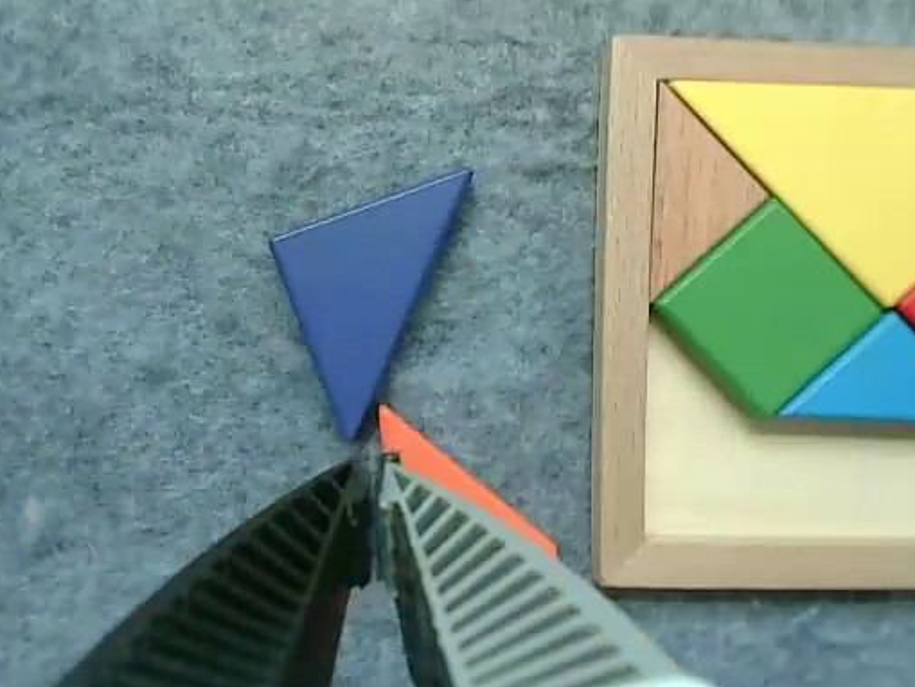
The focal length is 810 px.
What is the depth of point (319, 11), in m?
0.184
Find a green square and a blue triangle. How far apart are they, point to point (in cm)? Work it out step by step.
Green square: pixel (768, 308), depth ≈ 17.4 cm
Blue triangle: pixel (888, 376), depth ≈ 17.3 cm
Gap in the image plane ≈ 2.9 cm
Depth gap = 17.4 - 17.3 = 0.1 cm
Total distance = √(gap in the image plane² + depth gap²) = √(2.9² + 0.1²) = 2.9 cm
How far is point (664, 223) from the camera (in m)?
0.175
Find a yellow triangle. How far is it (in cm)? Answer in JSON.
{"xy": [883, 169], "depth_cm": 17.4}
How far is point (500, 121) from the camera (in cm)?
18.4
